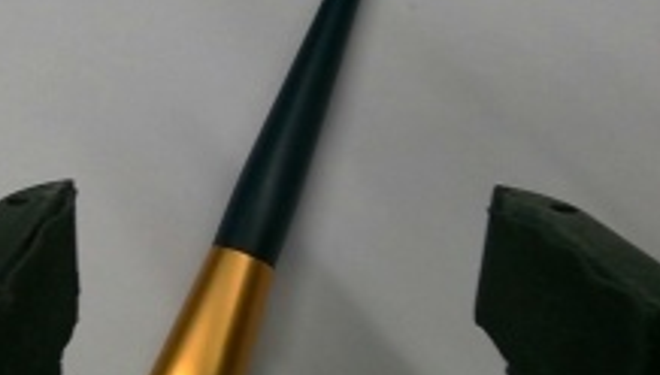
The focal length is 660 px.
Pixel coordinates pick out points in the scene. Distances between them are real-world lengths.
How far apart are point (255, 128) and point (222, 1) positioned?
0.141 ft

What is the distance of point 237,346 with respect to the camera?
6.11 inches

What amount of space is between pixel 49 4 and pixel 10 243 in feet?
0.484

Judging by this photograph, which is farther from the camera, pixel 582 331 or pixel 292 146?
pixel 292 146

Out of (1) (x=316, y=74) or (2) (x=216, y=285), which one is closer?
(2) (x=216, y=285)

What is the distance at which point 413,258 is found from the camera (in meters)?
0.175

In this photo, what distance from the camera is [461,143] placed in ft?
0.606

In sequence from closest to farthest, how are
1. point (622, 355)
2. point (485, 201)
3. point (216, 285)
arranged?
point (622, 355), point (216, 285), point (485, 201)

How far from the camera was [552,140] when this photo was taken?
0.186m

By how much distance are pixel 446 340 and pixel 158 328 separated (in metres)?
0.072

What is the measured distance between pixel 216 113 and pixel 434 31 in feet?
0.218

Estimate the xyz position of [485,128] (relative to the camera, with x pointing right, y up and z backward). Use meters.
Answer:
(0.041, 0.016, -0.186)

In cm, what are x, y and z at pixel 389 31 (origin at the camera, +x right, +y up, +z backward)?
(1.6, 4.5, -19.4)

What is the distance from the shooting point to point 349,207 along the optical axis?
17.8 centimetres

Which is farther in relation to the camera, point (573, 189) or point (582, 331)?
point (573, 189)

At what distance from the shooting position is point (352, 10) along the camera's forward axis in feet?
0.627

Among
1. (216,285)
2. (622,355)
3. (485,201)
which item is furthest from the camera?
(485,201)

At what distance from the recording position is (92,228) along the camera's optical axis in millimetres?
174

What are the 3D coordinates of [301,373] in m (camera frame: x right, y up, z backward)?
(-0.008, -0.046, -0.165)

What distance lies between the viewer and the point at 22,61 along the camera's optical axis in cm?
18.8

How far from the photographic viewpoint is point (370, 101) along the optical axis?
0.187 metres

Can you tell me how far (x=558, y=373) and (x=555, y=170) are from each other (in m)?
0.105

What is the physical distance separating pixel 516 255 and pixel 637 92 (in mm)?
117
